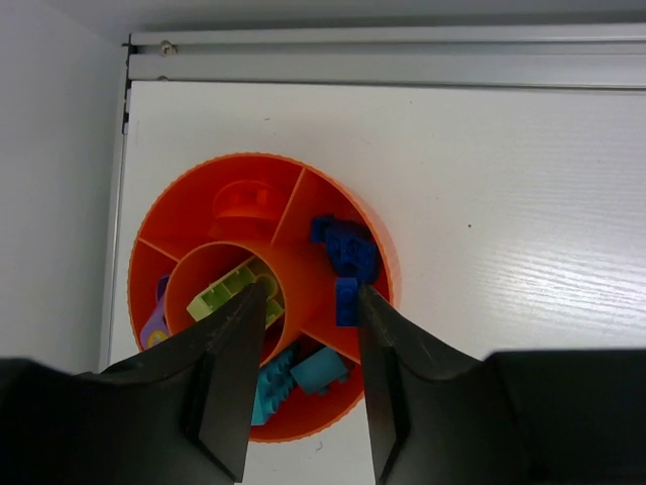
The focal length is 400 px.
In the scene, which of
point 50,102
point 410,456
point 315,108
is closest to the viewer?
point 410,456

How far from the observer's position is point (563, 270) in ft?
0.812

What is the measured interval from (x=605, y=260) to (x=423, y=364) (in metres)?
0.228

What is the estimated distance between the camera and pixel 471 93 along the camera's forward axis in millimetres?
258

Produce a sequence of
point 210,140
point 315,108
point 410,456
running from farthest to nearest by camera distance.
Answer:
1. point 210,140
2. point 315,108
3. point 410,456

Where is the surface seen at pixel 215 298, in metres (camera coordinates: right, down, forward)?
(-0.050, 0.025, 0.178)

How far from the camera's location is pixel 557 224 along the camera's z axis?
0.812 ft

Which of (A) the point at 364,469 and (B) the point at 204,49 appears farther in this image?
(B) the point at 204,49

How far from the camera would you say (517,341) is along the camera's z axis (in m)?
0.256

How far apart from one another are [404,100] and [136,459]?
0.262 m

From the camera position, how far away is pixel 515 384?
0.032 m

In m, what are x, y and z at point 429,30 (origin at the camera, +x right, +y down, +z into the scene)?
(0.072, -0.149, 0.276)

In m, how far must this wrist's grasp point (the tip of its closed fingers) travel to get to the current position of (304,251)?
0.073

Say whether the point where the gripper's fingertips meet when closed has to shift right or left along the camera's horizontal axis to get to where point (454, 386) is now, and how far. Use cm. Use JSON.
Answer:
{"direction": "right", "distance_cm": 2.0}

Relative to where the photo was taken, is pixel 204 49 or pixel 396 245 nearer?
pixel 396 245

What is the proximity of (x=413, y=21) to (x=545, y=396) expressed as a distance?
0.313 meters

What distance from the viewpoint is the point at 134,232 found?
1.086 feet

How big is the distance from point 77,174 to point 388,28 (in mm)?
316

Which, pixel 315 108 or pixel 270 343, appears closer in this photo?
pixel 270 343

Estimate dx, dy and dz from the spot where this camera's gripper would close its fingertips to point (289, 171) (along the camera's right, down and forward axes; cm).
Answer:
(-1.3, -5.6, 5.7)

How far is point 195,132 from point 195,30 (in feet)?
0.339

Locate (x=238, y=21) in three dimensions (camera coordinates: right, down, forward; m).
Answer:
(-0.073, -0.183, 0.325)

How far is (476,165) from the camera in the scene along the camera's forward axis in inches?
10.19

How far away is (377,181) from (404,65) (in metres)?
0.086

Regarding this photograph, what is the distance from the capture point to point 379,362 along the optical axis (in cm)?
8.1

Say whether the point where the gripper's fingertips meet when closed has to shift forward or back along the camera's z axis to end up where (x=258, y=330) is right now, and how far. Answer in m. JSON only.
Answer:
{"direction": "back", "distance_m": 0.019}

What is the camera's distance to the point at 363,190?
0.279 m
